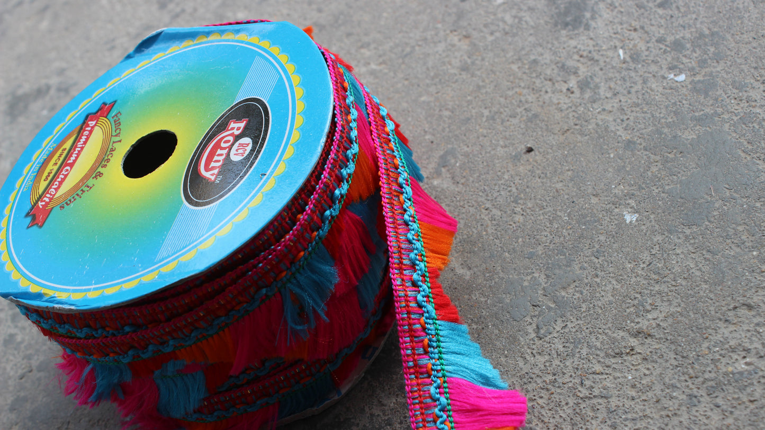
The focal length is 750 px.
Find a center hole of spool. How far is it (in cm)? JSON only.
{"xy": [149, 153], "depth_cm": 25.0}
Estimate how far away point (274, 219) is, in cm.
19.7
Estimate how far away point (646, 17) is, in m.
0.318
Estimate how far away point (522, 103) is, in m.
0.313
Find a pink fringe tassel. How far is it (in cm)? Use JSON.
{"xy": [485, 406], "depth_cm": 20.5}
